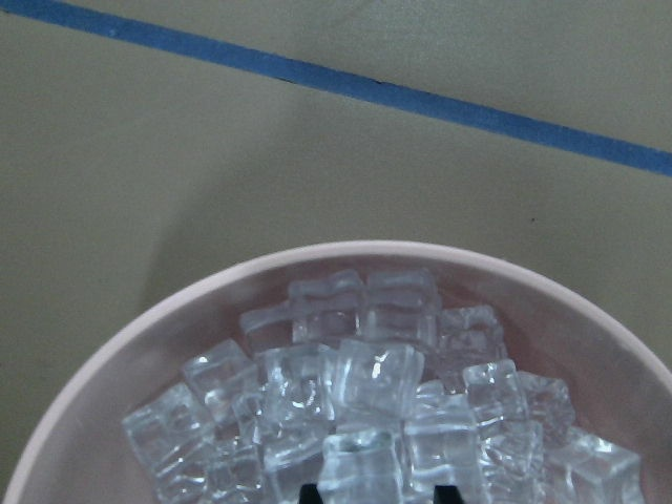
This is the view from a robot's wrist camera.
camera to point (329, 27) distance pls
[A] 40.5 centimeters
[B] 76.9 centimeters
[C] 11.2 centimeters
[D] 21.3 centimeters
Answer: D
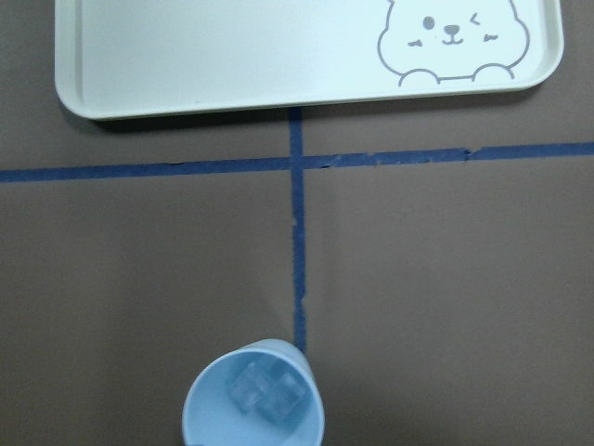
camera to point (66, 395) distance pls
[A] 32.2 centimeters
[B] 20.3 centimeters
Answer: A
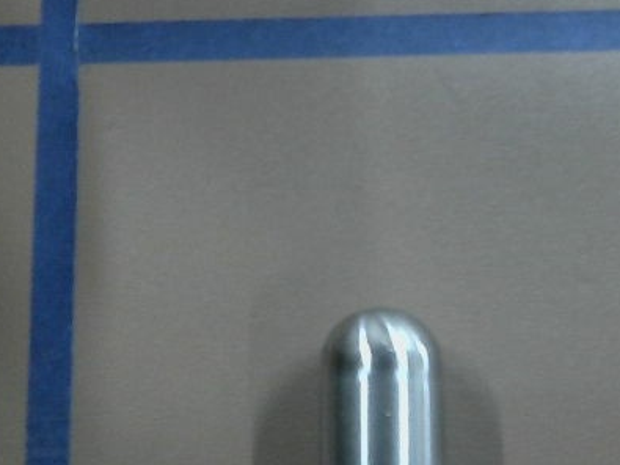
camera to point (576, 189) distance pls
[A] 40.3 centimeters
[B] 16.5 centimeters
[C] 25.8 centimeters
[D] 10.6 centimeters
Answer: B
